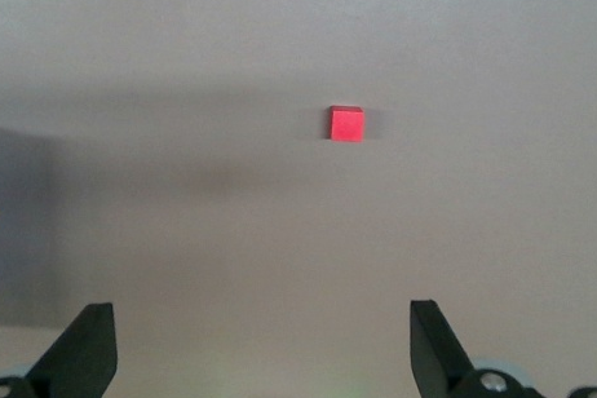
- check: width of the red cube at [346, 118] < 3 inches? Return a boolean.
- true
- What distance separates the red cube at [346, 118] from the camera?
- 22.4 inches
